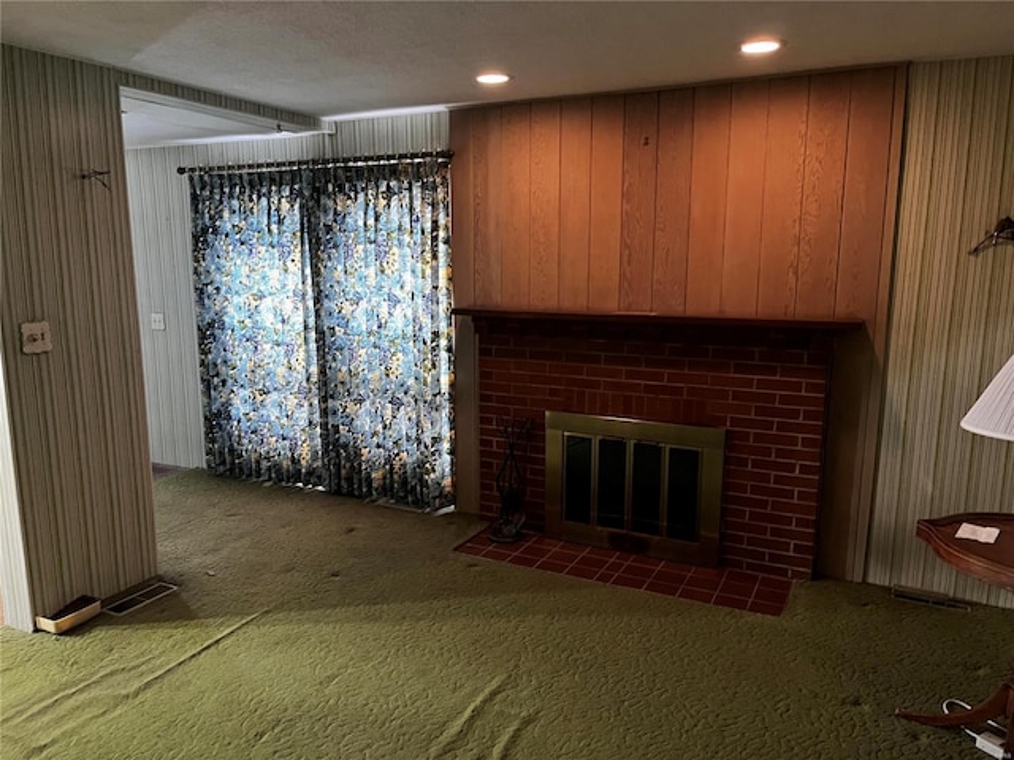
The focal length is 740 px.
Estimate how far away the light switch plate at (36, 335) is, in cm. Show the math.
Opposite edges: (36, 321), (36, 354)
Actual span ≈ 12.4 cm
Span in pixels = 354 - 321 = 33 px
Distance from the camera = focal length · actual span / span in pixels = 740 · 12.4 / 33 = 278.1 cm
